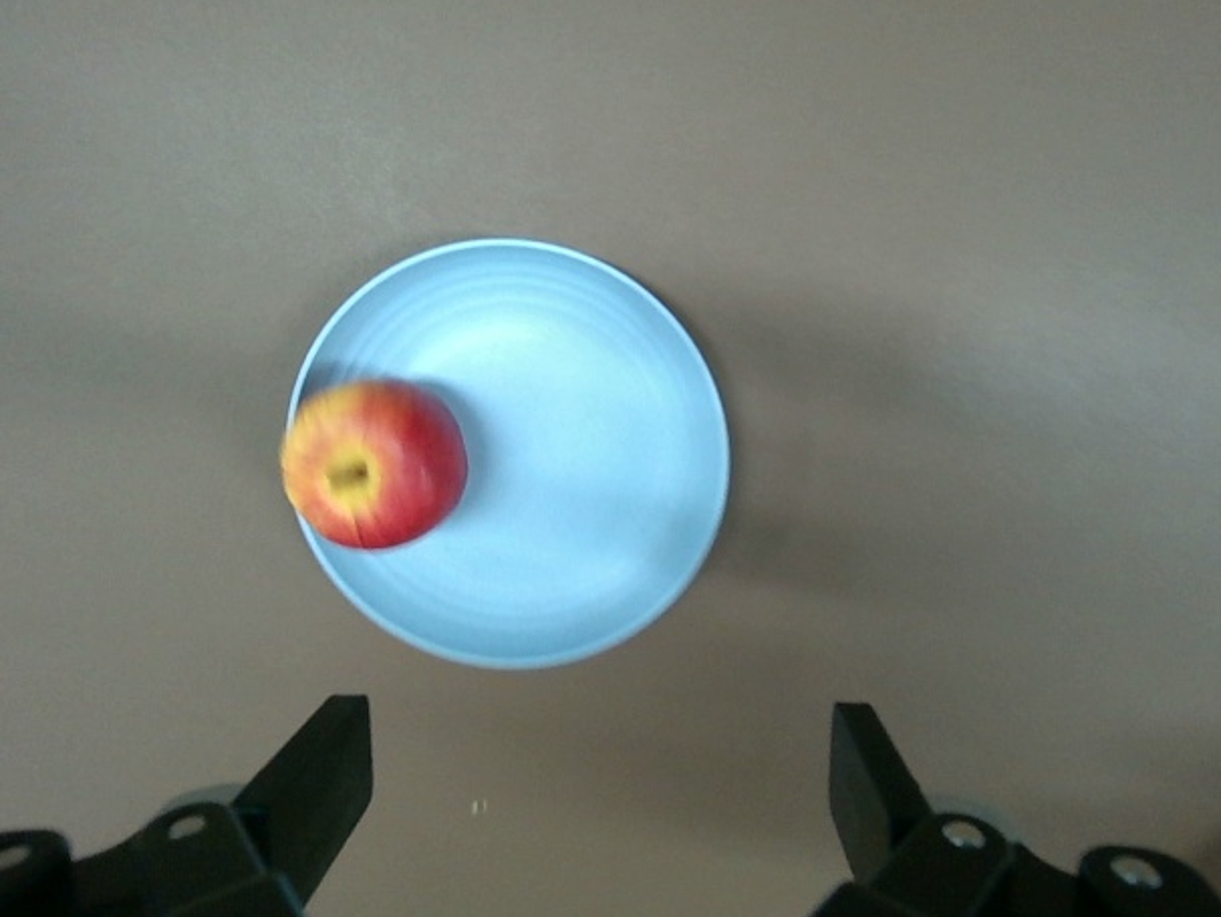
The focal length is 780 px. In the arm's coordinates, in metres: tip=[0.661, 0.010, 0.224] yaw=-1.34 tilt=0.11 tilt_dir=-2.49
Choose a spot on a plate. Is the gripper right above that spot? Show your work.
Plate: pixel (585, 482)
Going straight down, the gripper lands at: (608, 495)
Error right in the picture ≈ -0.011 m
Error up in the picture ≈ 0.007 m
Picture right, in the arm's axes = (cos(yaw), sin(yaw)) = (cos(-1.34), sin(-1.34)) = (0.229, -0.973)
Picture up, in the arm's axes = (-sin(yaw), cos(yaw)) = (0.973, 0.229)
Move = error right × picture right + error up × picture up = -0.011 × (0.229, -0.973) + 0.007 × (0.973, 0.229) = (0.004, 0.012) m
New position = tip + move = (0.661, 0.010) + (0.004, 0.012) = (0.665, 0.022) m
Distance to move = √(0.004² + 0.012²) = 0.013 m
Lined up (within 0.02 m)? 0.013 < 0.02, so yes
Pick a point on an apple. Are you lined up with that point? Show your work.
Apple: pixel (373, 464)
Going straight down, the gripper lands at: (608, 495)
Error right in the picture ≈ -0.096 m
Error up in the picture ≈ 0.028 m
Picture right, in the arm's axes = (cos(yaw), sin(yaw)) = (cos(-1.34), sin(-1.34)) = (0.229, -0.973)
Picture up, in the arm's axes = (-sin(yaw), cos(yaw)) = (0.973, 0.229)
Move = error right × picture right + error up × picture up = -0.096 × (0.229, -0.973) + 0.028 × (0.973, 0.229) = (0.005, 0.100) m
New position = tip + move = (0.661, 0.010) + (0.005, 0.100) = (0.666, 0.110) m
Distance to move = √(0.005² + 0.100²) = 0.100 m
Lined up (within 0.02 m)? 0.100 ≥ 0.02, so no
